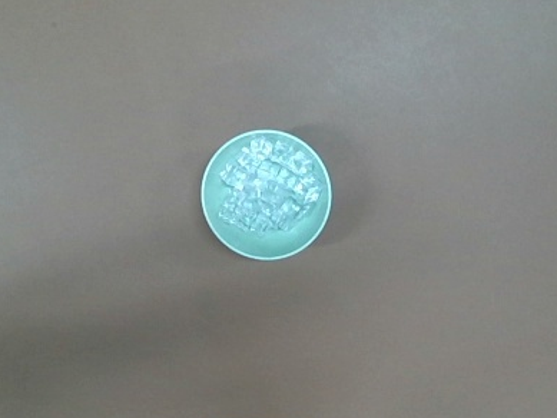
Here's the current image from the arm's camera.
Operator: what is distance of the green bowl to the camera
Measure in inches. Digits only.
Robot: 23.8
Operator: I'm wondering whether the green bowl is less wide than 8 in. (Y/N)
Robot: Y
